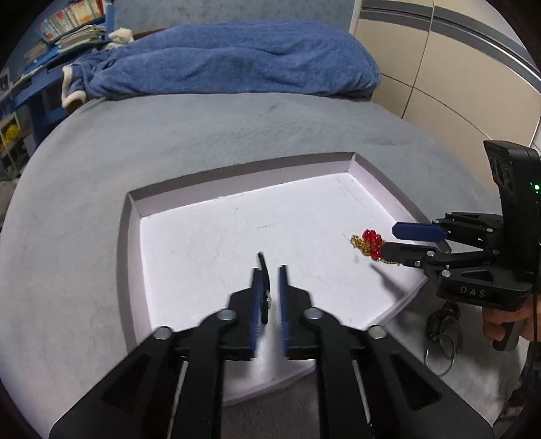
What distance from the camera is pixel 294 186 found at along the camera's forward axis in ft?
0.816

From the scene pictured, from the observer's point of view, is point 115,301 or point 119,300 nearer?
point 119,300

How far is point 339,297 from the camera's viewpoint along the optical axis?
160mm

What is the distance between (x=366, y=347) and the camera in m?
0.060

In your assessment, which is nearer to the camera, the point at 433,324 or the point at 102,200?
the point at 433,324

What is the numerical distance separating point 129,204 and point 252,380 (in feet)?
0.592

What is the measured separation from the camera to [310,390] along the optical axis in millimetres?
108

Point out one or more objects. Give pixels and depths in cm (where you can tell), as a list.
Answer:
- white tray (135, 216): 17.4 cm
- grey bedspread (85, 162)

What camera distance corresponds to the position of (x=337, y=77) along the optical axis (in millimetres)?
677

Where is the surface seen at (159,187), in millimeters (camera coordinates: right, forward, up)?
(-108, 180, 35)

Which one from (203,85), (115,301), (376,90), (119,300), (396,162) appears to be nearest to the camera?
(119,300)

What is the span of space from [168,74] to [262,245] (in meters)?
0.765

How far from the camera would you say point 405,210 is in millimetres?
221

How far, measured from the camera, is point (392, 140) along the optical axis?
0.472 metres

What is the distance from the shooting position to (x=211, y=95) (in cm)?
56.1

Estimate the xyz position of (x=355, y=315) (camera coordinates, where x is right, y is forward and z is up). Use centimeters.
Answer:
(7.0, 15.0, -7.6)

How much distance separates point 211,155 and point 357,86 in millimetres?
797

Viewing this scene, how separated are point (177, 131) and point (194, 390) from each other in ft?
1.329
